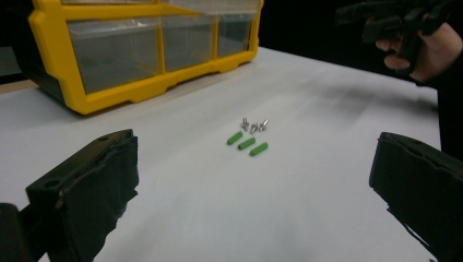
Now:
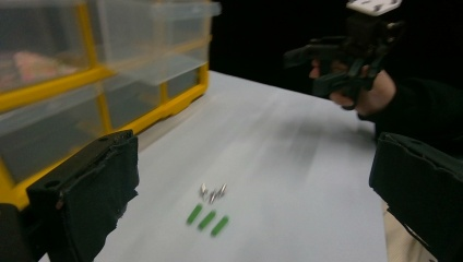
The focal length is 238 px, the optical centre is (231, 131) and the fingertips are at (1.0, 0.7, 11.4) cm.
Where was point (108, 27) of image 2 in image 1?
out of view
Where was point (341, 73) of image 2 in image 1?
[395, 18]
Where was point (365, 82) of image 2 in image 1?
[423, 26]
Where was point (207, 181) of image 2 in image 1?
[250, 118]
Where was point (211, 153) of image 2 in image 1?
[255, 100]
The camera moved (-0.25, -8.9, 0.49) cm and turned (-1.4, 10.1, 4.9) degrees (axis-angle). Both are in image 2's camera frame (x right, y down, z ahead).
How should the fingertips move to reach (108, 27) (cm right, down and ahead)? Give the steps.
Match in image 1: out of view, so can't triangulate
Estimated depth ≈ 25.5 cm
Right of the camera = (x - centre x) · depth / focal length = (108 - 231) · 25.5 / 238 = -13.2 cm
Down from the camera = (y - centre y) · depth / focal length = (27 - 131) · 25.5 / 238 = -11.1 cm
From the fingertips = (right, down, depth) - fingertips = (-13.2, -11.1, 25.5) - (1.0, 0.7, 11.4) = (-14.2, -11.8, 14.1) cm
Between the fingers? no
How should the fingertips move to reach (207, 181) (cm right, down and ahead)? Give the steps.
Match in image 1: (250, 118)
Lens distortion: small
Corrected for the turn = (250, 118) rotated by (1.4, -10.1, -4.9) degrees = (207, 112)
Disparity in y = 112 - 181 = -69 px
Pixels from centre = 112 - 131 = -19 px
Depth = (focal length · move down - pixels from centre · move ahead) / disparity = (238 · (-8.9) - (-19) · 0.49) / (-69) = (-2118.2 - (-9.31)) / (-69) = -2108.89 / (-69) = 30.6 cm
Right of the camera = (x - centre x) · depth / focal length = (207 - 231) · 30.6 / 238 = -3.1 cm
Down from the camera = (y - centre y) · depth / focal length = (181 - 131) · 30.6 / 238 = 6.4 cm
From the fingertips = (right, down, depth) - fingertips = (-3.1, 6.4, 30.6) - (1.0, 0.7, 11.4) = (-4.1, 5.7, 19.2) cm
Between the fingers? no
